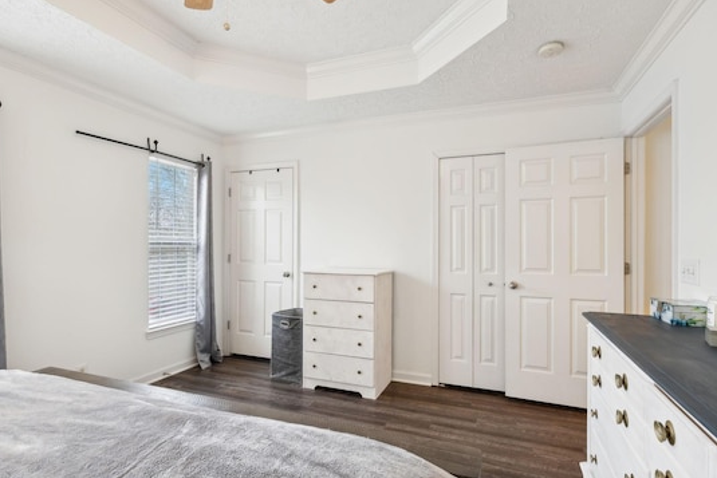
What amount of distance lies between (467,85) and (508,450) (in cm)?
252

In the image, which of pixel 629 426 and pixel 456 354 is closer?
pixel 629 426

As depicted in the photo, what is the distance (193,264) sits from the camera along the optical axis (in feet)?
12.2

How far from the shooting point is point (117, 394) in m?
1.31

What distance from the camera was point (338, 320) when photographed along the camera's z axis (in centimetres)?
298

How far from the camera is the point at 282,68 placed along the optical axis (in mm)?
2911

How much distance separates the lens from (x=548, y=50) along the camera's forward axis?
2.18 metres

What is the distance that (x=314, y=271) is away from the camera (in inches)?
120

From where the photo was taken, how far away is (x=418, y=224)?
128 inches

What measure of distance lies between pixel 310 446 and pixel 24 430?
838 millimetres

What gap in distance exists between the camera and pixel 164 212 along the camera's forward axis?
340 cm

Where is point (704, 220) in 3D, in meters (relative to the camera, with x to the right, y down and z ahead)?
(1.52, -0.08, 1.54)

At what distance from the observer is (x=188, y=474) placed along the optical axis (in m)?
0.81

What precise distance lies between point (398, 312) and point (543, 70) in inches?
87.3

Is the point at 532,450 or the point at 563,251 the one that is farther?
the point at 563,251

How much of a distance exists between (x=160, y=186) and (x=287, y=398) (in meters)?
2.24

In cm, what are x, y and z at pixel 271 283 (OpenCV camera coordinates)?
(-93, 48, 383)

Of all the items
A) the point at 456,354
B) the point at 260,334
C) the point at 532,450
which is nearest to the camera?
the point at 532,450

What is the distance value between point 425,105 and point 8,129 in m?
2.93

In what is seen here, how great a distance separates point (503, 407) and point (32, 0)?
3785mm

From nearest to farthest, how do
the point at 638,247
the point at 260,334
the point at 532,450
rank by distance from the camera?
the point at 532,450
the point at 638,247
the point at 260,334

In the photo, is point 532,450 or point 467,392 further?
point 467,392

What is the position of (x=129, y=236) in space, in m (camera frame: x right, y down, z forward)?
(-1.94, -0.02, 3.06)
